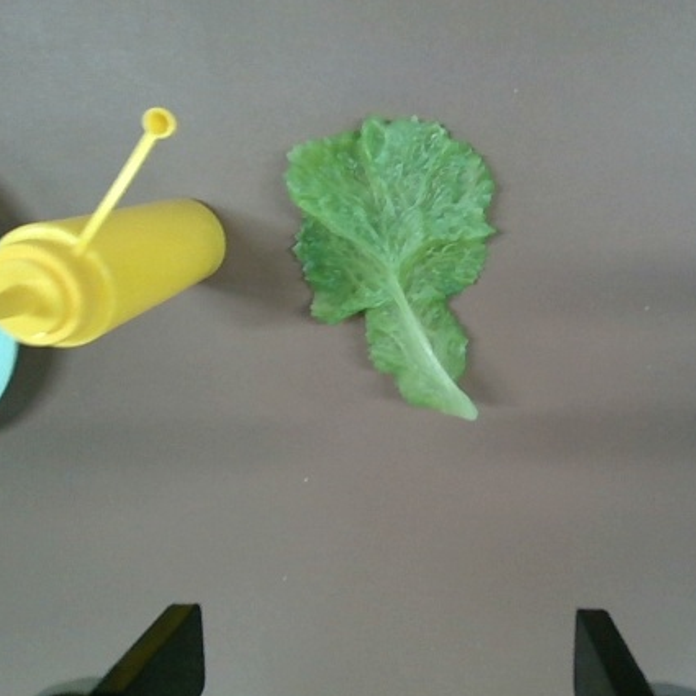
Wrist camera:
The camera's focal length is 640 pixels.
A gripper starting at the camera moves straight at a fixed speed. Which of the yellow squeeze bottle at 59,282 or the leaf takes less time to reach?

the yellow squeeze bottle

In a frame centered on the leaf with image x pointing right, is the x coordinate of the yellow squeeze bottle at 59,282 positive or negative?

negative

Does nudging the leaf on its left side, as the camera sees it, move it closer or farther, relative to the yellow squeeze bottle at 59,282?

farther

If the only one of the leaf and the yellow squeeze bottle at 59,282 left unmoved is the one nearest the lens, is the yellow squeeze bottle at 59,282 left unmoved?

yes

